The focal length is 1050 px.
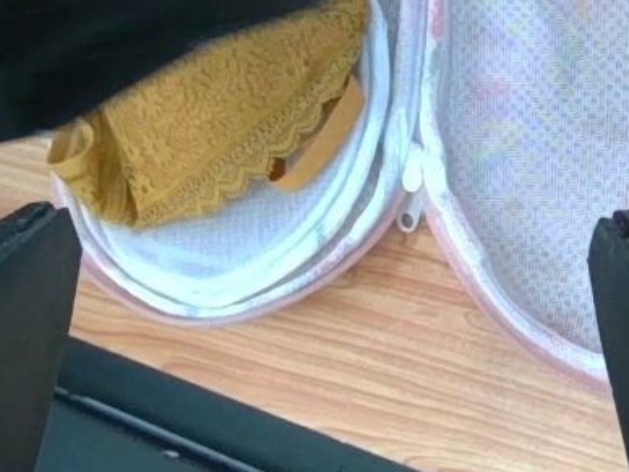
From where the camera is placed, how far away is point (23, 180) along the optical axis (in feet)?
1.613

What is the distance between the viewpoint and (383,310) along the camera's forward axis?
14.59 inches

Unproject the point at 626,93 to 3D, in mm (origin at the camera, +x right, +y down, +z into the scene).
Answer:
(98, -45, 324)

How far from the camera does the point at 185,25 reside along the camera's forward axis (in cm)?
23.0

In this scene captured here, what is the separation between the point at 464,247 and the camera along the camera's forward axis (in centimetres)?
34.4

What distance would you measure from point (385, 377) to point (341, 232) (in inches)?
2.15

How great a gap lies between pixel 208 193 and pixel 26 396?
9.73 inches

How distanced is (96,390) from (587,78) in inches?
9.64

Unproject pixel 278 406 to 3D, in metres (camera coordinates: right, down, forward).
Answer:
(-0.013, 0.061, 0.394)

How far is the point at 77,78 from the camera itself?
9.05 inches

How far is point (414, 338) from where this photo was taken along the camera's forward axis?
362 mm

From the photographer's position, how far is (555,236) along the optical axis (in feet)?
1.097

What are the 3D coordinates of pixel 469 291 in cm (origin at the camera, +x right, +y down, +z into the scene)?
(5.1, 1.7, 34.6)

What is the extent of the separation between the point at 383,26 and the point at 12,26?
0.168 meters

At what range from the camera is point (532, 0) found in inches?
13.54

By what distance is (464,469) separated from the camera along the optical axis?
0.349 metres
